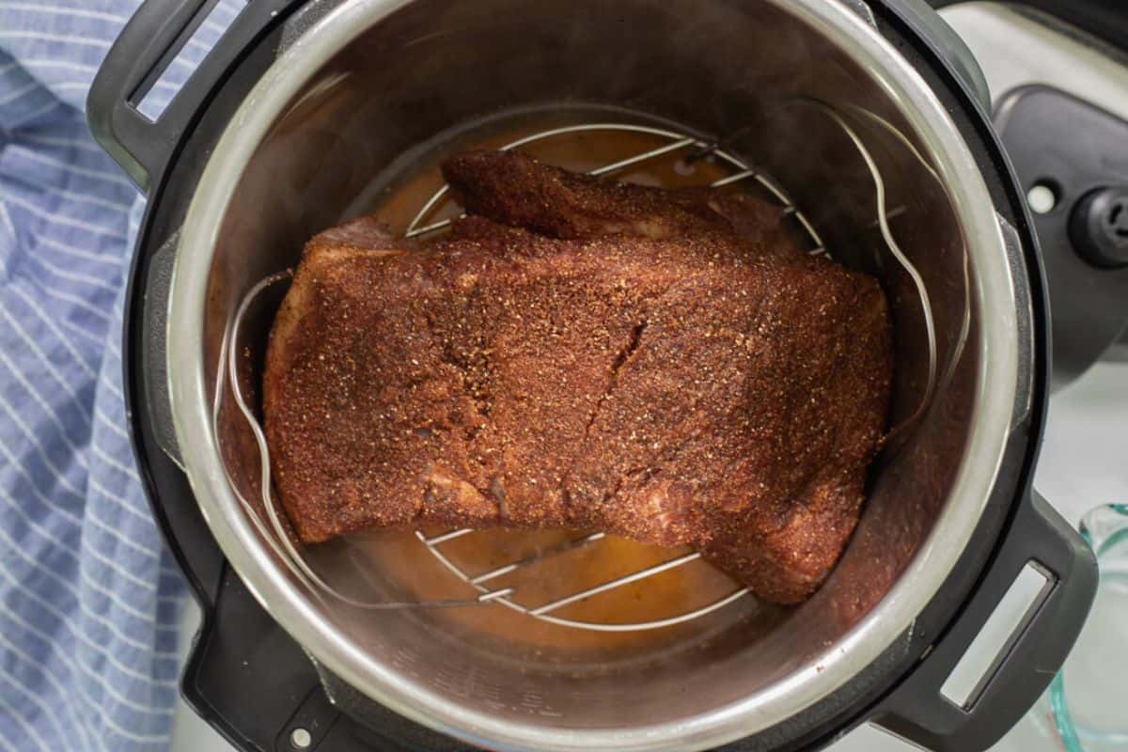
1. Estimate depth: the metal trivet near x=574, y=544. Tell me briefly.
Looks like 40.3 centimeters.
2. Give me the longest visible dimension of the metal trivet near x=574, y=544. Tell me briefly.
I'd put the metal trivet near x=574, y=544 at 21.5 centimeters.
